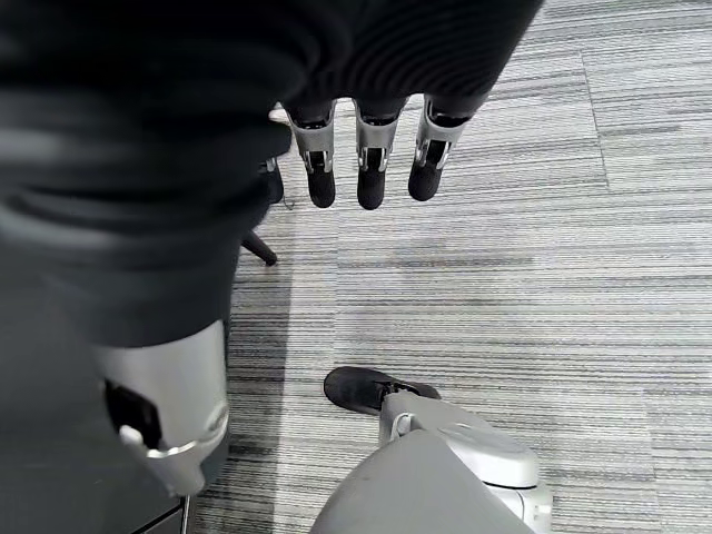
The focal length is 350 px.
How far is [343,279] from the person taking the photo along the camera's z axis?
0.595 meters

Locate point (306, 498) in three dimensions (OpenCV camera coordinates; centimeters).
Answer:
(-4.8, 32.1, 52.9)

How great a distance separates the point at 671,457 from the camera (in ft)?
1.531

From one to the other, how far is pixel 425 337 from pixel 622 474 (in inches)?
12.20

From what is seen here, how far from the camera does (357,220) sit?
0.615m

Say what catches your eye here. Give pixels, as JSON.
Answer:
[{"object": "striped floor", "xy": [534, 255]}]

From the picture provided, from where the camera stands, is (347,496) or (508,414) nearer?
(347,496)

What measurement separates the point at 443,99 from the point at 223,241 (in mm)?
81

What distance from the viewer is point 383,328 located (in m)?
0.565

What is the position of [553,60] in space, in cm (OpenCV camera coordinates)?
(37.8, -39.3, 61.8)

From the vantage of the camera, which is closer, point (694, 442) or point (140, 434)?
point (140, 434)

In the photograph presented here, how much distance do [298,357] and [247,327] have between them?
10.6 centimetres

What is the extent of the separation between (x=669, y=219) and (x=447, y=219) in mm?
322

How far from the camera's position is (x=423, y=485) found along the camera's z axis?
16.7 centimetres

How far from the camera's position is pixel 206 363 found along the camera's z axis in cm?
7.6

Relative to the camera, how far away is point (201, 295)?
66mm

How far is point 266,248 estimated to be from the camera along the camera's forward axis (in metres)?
0.583

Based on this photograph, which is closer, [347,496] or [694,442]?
[347,496]
